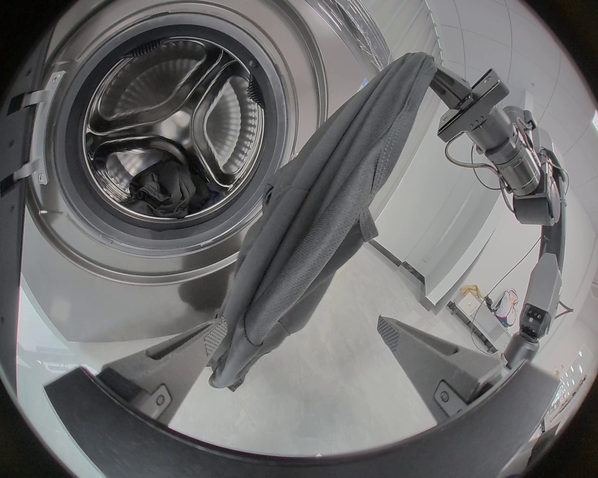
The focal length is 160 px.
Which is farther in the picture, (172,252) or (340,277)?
(340,277)

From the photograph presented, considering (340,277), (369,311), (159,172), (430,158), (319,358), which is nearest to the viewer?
(159,172)

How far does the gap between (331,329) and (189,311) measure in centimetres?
55.8

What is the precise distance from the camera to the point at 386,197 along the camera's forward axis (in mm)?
2097

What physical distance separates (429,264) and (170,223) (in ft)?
8.845

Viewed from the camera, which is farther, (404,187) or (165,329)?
(404,187)

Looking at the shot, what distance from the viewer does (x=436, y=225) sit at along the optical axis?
5.878ft

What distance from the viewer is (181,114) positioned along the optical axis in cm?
28.4

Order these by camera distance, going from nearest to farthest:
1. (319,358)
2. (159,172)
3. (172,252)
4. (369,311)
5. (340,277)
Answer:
1. (172,252)
2. (159,172)
3. (319,358)
4. (369,311)
5. (340,277)

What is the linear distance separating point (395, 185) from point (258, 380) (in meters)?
2.533

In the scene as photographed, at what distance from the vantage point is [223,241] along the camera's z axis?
27.4 centimetres

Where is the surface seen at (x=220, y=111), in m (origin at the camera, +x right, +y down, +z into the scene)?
(-0.217, -0.353, 0.350)

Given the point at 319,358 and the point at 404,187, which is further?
the point at 404,187

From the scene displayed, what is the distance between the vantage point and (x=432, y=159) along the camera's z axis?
1.698m

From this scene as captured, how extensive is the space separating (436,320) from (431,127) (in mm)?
2499

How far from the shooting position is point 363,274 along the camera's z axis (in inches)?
51.36

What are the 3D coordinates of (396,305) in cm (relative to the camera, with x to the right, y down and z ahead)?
(77.4, 53.1, 109.9)

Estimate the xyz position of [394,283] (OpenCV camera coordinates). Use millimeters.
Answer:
(982, 459, 1477)

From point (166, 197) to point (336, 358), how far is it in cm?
70.9

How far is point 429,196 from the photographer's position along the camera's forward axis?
5.890ft

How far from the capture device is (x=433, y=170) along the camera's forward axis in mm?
1713

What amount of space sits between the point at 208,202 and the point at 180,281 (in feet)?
0.656

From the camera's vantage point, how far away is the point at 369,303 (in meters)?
0.957
